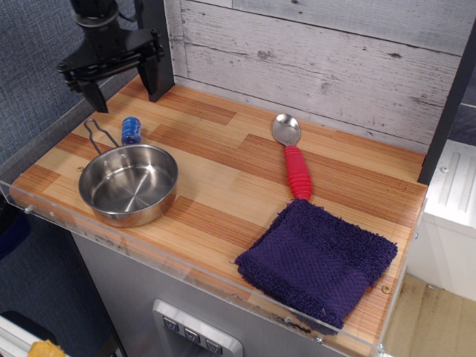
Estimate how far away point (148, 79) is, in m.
0.467
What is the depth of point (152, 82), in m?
0.473
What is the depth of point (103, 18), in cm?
38.8
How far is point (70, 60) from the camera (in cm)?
42.7
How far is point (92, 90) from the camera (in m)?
0.443
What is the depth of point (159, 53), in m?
0.460
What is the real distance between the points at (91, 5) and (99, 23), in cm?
1.5
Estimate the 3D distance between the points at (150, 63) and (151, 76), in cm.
1.7
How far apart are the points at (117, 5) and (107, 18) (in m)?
0.018
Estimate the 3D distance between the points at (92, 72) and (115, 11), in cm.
7.4
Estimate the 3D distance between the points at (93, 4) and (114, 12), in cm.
2.1
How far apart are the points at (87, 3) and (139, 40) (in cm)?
7.1
